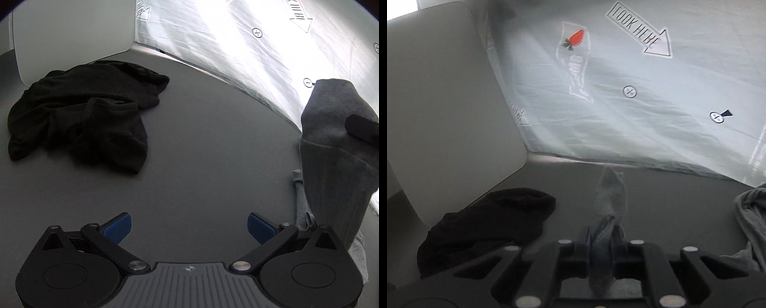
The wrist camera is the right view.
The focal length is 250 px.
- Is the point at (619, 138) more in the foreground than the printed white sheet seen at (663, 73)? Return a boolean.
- False
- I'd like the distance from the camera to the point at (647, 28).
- 38.1 centimeters
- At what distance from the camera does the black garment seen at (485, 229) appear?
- 44.1 centimeters
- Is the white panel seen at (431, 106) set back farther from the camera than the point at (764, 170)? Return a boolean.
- True
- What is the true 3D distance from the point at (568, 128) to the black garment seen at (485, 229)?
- 34.1 centimeters
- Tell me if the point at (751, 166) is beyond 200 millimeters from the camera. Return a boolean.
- True
